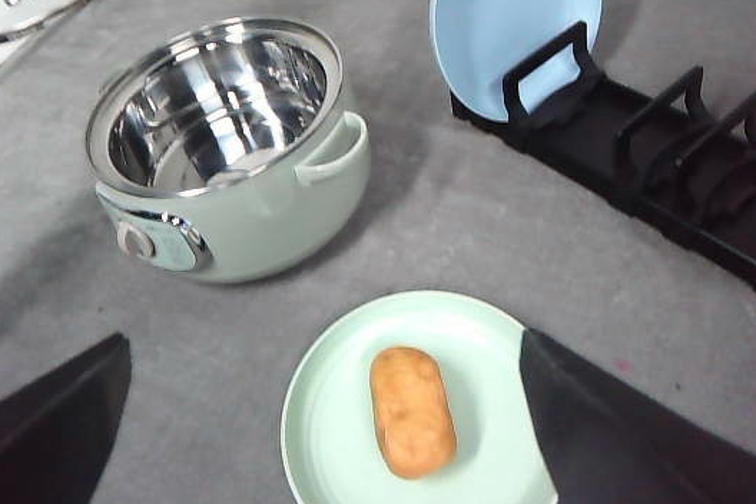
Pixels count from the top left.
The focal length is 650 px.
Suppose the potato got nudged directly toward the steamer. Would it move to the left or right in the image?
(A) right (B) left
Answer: B
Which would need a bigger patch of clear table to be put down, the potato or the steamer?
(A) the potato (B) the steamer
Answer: B
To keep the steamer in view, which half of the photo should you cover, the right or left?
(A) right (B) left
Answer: A
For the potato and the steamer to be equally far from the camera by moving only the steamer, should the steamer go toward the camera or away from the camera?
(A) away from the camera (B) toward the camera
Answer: B
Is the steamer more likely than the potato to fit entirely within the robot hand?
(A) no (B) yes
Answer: A
